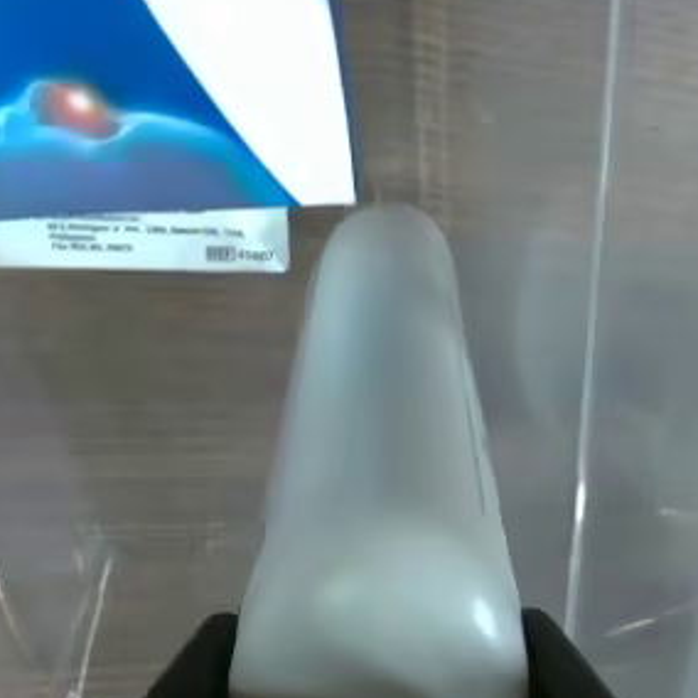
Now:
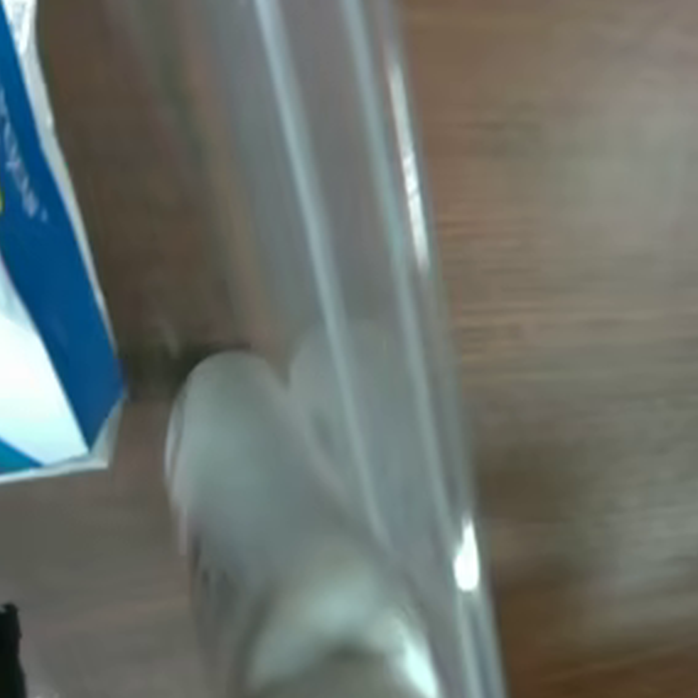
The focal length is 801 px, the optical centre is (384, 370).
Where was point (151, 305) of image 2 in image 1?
hidden
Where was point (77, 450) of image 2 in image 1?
[342, 196]
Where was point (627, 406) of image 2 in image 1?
out of view
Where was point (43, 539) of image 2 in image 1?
[161, 367]
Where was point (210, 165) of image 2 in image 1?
out of view
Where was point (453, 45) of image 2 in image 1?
out of view
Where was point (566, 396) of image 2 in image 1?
out of view
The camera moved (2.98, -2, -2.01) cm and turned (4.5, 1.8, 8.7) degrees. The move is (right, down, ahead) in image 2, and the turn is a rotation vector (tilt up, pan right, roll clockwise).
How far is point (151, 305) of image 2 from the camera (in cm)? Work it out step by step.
Match in image 1: hidden, so can't triangulate
Estimated depth: about 18.2 cm
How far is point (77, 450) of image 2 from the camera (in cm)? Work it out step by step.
Match in image 1: (342, 196)
Lens distortion: small
With the camera's turn undone = (342, 196) rotated by (-4.5, -1.8, -8.7) degrees = (297, 270)
Parallax in x = 297 - 77 = 220 px
Pixels from centre = 297 - 384 = -87 px
Depth = (focal length * move right - pixels from centre * move ahead) / parallax = (801 * 2.98 - (-87) * (-2.01)) / 220 = (2386.98 - 174.87) / 220 = 2212.11 / 220 = 10.1 cm
